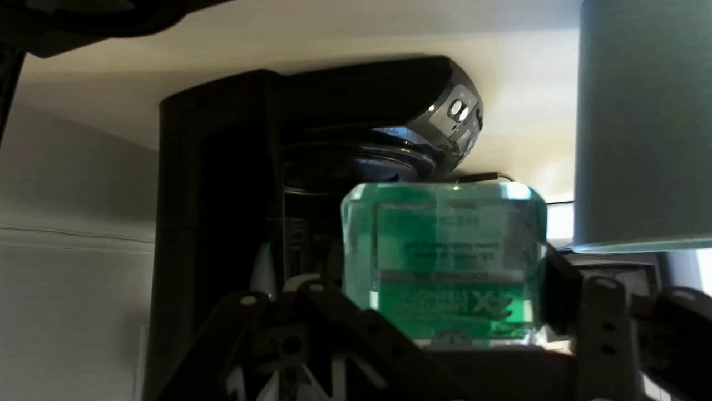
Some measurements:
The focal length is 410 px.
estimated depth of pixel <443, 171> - 36.3 cm
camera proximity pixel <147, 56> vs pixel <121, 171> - pixel <147, 56>
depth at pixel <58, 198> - 32.8 cm
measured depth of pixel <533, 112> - 35.3 cm
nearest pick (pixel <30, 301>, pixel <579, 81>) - pixel <579, 81>
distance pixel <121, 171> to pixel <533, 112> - 37.9 cm
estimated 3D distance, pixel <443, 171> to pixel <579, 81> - 16.6 cm
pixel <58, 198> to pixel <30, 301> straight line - 8.3 cm
